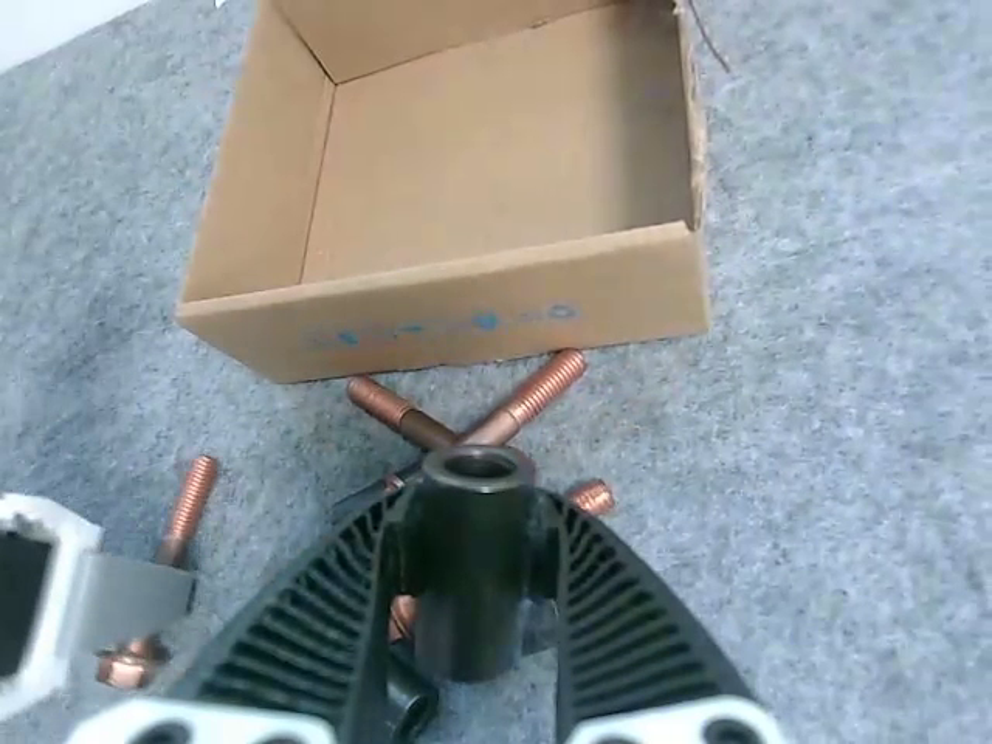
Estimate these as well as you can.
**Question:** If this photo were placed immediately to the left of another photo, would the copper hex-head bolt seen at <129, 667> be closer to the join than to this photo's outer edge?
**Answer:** no

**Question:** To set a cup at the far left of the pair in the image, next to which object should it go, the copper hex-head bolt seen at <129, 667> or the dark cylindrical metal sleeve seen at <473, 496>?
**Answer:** the copper hex-head bolt

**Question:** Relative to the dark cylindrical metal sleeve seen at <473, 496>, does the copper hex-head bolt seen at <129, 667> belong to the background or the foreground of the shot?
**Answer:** the background

